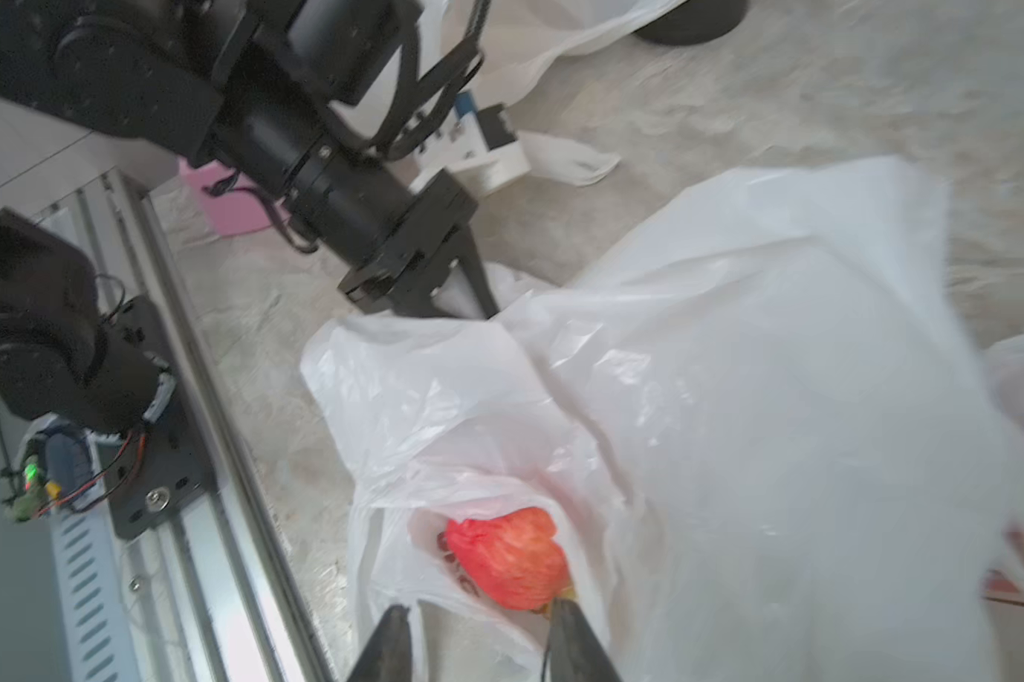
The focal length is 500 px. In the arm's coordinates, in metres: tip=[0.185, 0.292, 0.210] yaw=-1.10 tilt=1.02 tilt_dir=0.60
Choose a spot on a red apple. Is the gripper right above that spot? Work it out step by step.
Red apple: at (508, 557)
Where the gripper would land: (563, 638)
Gap right in the picture ≈ -0.018 m
Gap up in the picture ≈ 0.027 m
Picture right, in the arm's axes = (cos(yaw), sin(yaw)) = (cos(-1.10), sin(-1.10)) = (0.454, -0.891)
Picture up, in the arm's axes = (-sin(yaw), cos(yaw)) = (0.891, 0.454)
Move = gap right × picture right + gap up × picture up = -0.018 × (0.454, -0.891) + 0.027 × (0.891, 0.454) = (0.016, 0.028) m
Target = tip + move = (0.185, 0.292) + (0.016, 0.028) = (0.201, 0.320) m
Length of the move = √(0.016² + 0.028²) = 0.032 m
Lined up (within 0.02 m)? 0.032 ≥ 0.02, so no
